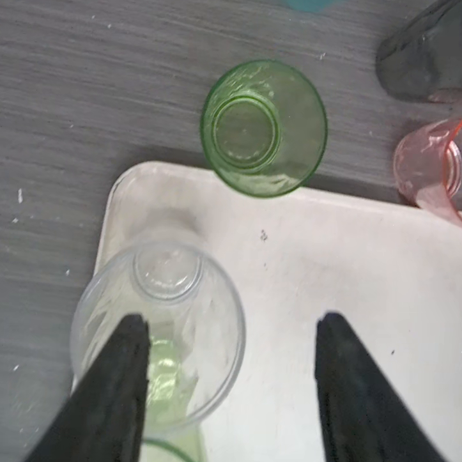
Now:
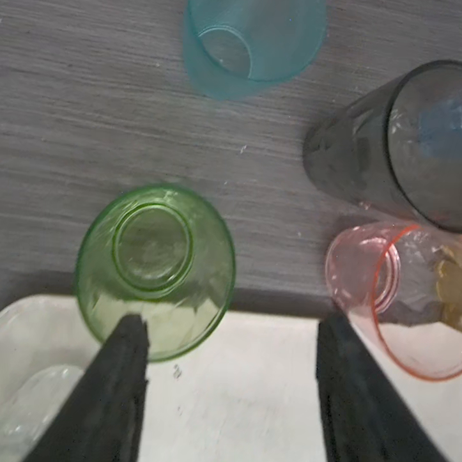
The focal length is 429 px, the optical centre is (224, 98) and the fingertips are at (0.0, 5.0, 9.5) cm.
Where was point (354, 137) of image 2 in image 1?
[433, 29]
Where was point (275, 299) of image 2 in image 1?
[348, 185]
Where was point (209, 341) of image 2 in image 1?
[292, 211]
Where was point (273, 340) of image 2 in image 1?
[345, 218]
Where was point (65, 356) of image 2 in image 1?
[174, 214]
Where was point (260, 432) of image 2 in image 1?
[332, 292]
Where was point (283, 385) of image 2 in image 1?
[353, 256]
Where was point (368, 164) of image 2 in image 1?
[446, 51]
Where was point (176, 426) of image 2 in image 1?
[262, 278]
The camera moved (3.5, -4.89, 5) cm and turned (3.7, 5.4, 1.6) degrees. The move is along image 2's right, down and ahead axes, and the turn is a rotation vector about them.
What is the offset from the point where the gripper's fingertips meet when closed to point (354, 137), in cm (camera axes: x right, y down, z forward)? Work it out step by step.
In image 1: (433, 29)
Lens distortion: small, but non-square pixels can throw off triangulation
Estimated depth ≈ 24.6 cm
Right of the camera = (x - centre x) × depth / focal length = (354 - 224) × 24.6 / 429 = 7.5 cm
Down from the camera = (y - centre y) × depth / focal length = (137 - 98) × 24.6 / 429 = 2.2 cm
Offset = (right, down, depth) - fingertips = (7.5, 2.2, 24.6) - (0.0, 5.0, 9.5) = (7.5, -2.8, 15.1) cm
Between the fingers? no
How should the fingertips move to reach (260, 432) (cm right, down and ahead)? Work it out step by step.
In image 1: (332, 292)
Lens distortion: small
With the camera's turn undone = (332, 292) rotated by (-3.7, -5.4, -1.6) degrees = (298, 320)
Disparity in y = 320 - 432 = -112 px
Pixels from centre = 320 - 98 = 222 px
Depth = (focal length × move down - pixels from centre × move ahead) / disparity = (429 × (-4.89) - 222 × 5) / (-112) = (-2097.81 - 1110) / (-112) = -3207.81 / (-112) = 28.6 cm
Right of the camera ≈ 2.4 cm
Down from the camera ≈ 20.9 cm
Offset = (right, down, depth) - fingertips = (2.4, 20.9, 28.6) - (0.0, 5.0, 9.5) = (2.4, 15.9, 19.1) cm
Between the fingers? no
